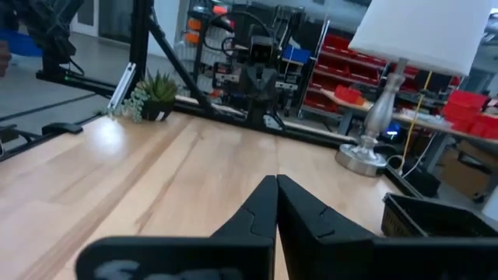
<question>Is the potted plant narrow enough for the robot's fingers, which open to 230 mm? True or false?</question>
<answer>true</answer>
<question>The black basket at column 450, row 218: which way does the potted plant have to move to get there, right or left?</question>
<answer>right</answer>
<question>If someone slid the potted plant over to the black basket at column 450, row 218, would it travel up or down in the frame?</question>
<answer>down</answer>
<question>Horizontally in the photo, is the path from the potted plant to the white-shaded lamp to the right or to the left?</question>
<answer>right</answer>
